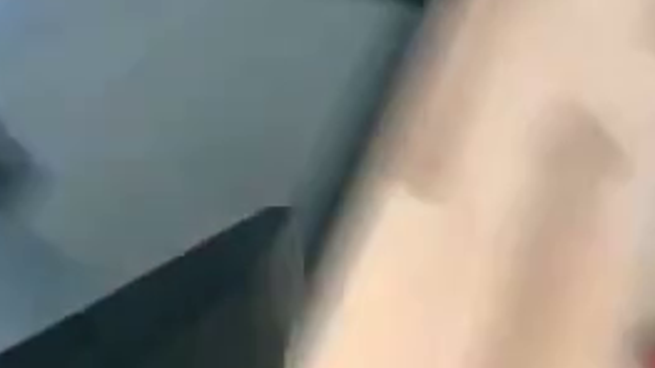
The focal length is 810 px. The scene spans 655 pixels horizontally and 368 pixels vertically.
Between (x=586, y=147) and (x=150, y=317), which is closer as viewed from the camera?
(x=150, y=317)

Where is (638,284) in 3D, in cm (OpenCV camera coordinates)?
(11.1, 3.7, 28.0)

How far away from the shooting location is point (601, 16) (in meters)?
0.349

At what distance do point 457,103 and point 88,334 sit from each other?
0.283 m

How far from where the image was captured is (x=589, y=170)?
0.310 metres

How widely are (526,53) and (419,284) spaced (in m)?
0.117

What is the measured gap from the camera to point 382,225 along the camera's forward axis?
1.055ft

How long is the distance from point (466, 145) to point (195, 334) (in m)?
0.264

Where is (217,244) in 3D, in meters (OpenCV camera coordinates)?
(-0.012, 0.007, 0.096)

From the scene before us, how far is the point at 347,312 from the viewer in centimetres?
30.6

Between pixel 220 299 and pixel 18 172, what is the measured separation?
2.782 feet

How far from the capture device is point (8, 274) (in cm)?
66.0

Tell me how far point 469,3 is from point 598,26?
6.3cm

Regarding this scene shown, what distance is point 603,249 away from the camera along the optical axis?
290 millimetres

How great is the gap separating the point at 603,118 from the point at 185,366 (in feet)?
0.909

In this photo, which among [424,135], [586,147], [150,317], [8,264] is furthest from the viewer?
[8,264]

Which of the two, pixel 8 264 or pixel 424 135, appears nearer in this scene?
pixel 424 135

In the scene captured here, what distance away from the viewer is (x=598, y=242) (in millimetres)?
293

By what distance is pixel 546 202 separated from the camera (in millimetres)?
308

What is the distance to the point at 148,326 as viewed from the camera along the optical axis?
0.076m

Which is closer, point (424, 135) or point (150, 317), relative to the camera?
point (150, 317)

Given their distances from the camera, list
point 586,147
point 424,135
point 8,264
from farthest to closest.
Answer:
point 8,264 > point 424,135 > point 586,147

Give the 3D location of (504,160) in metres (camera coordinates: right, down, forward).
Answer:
(0.072, -0.009, 0.322)
